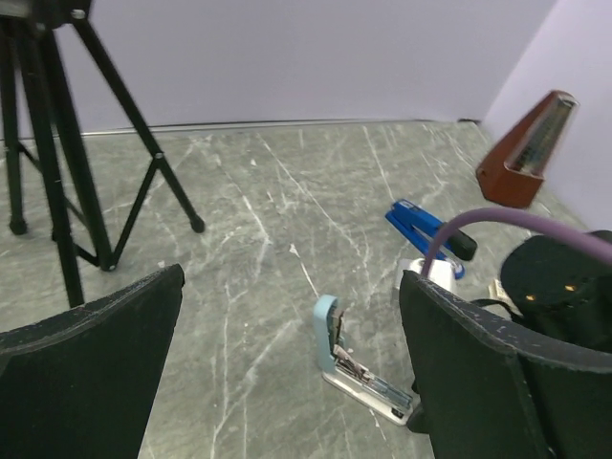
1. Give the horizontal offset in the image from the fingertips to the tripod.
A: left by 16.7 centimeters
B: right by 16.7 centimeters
A
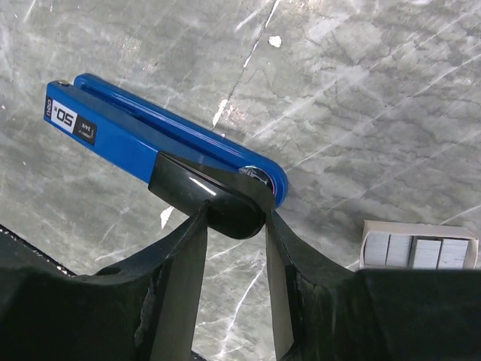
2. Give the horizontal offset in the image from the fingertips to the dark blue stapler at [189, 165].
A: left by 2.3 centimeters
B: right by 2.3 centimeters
A
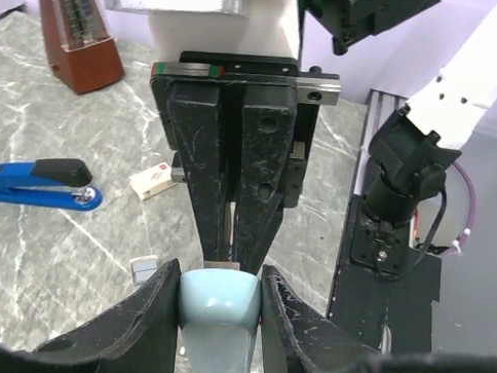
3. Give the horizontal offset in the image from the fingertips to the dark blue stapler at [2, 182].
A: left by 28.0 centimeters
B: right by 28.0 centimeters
A
